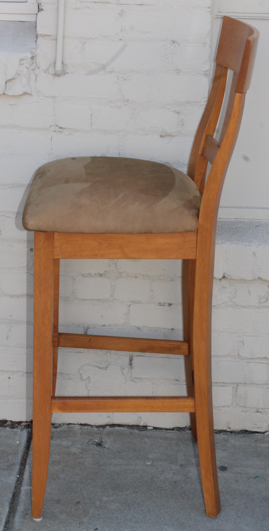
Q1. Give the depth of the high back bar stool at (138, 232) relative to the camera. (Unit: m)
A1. ~1.566m

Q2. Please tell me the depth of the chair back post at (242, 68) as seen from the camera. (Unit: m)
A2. ~1.505m

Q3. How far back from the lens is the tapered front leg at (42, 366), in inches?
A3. ~65.8in

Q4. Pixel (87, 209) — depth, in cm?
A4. ~155.4cm

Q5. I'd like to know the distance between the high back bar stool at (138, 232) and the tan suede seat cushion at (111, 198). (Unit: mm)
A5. ~94mm

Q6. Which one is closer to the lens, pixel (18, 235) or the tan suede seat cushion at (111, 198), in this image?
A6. the tan suede seat cushion at (111, 198)

